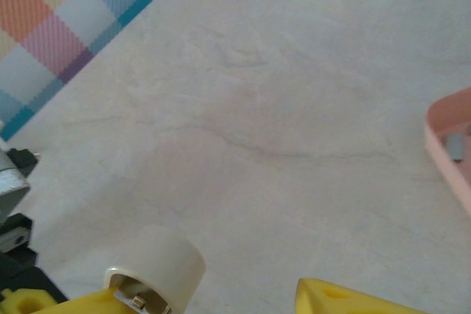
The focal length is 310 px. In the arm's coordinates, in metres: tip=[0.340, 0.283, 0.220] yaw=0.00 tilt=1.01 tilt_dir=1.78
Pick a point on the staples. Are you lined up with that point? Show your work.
Staples: pixel (457, 146)
Going straight down, the gripper lands at: (219, 296)
Error right in the picture ≈ 0.162 m
Error up in the picture ≈ 0.147 m
Picture right, in the arm's axes = (cos(yaw), sin(yaw)) = (cos(0.00), sin(0.00)) = (1.000, 0.000)
Picture up, in the arm's axes = (-sin(yaw), cos(yaw)) = (0.000, 1.000)
Move = error right · picture right + error up · picture up = 0.162 · (1.000, 0.000) + 0.147 · (0.000, 1.000) = (0.162, 0.147) m
New position = tip + move = (0.340, 0.283) + (0.162, 0.147) = (0.502, 0.430) m
Distance to move = √(0.162² + 0.147²) = 0.219 m
Lined up (within 0.02 m)? 0.219 ≥ 0.02, so no
